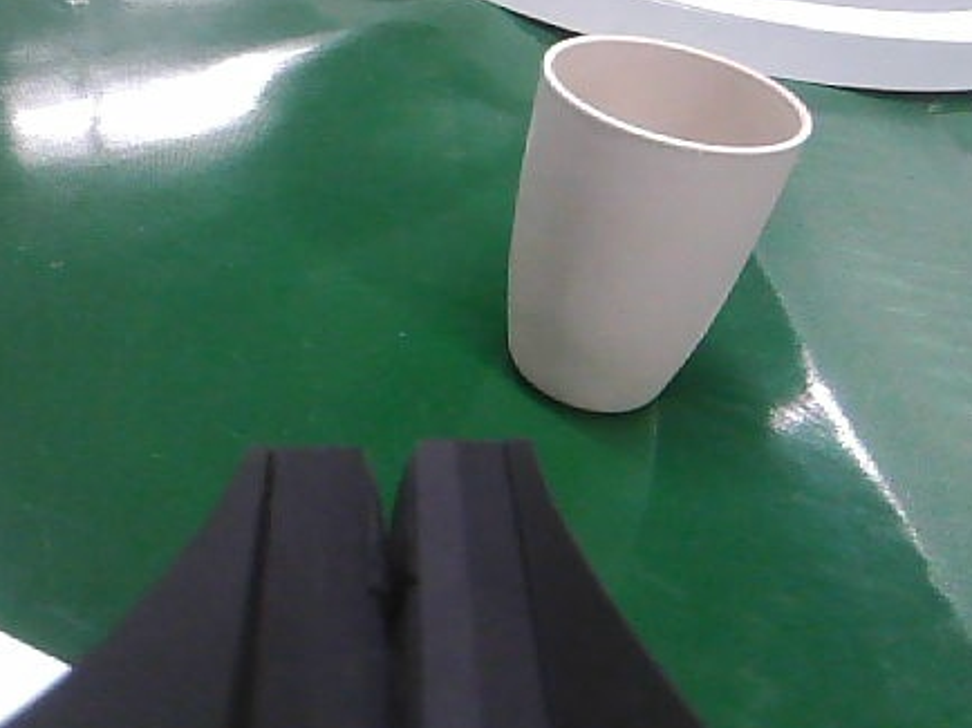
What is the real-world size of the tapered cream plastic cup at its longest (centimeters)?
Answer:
11.9cm
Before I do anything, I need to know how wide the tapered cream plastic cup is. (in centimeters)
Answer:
6.9cm
